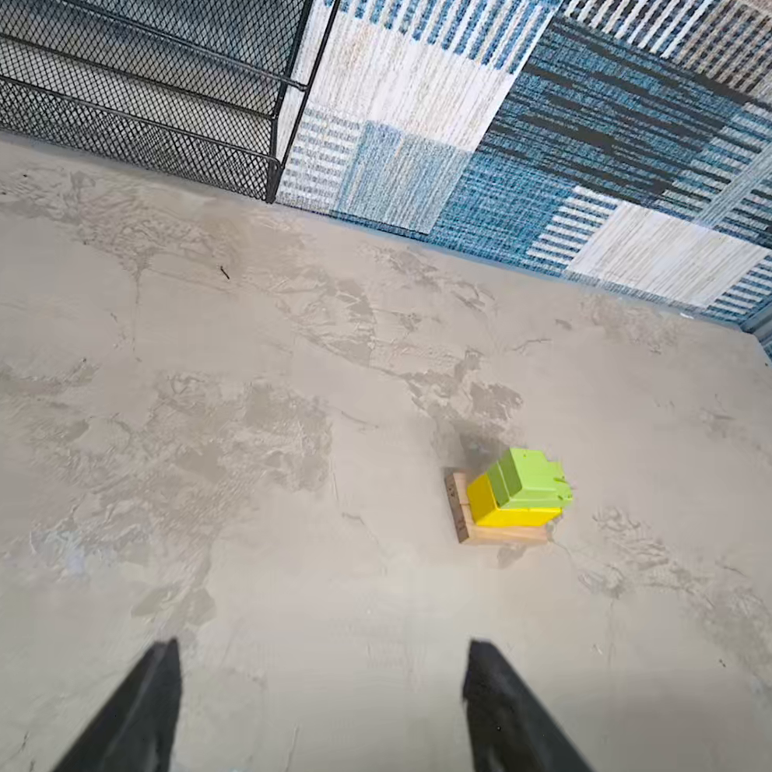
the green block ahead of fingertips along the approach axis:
220mm
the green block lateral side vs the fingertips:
right
